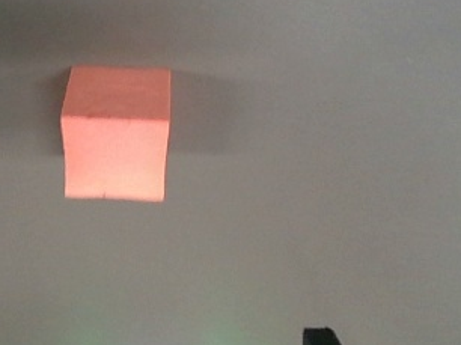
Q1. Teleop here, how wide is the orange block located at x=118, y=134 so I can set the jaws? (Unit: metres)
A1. 0.061 metres

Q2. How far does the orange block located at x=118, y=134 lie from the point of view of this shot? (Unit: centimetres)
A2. 33.1 centimetres

